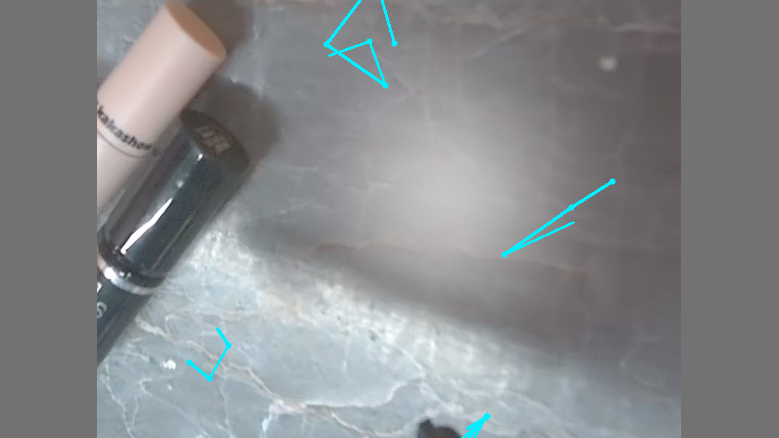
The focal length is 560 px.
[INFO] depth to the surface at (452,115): 131 millimetres
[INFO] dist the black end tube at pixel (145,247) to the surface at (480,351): 82 millimetres
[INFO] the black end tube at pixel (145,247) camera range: 123 millimetres
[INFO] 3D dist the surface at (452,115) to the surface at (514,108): 12 millimetres
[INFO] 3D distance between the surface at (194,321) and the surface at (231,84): 62 millimetres
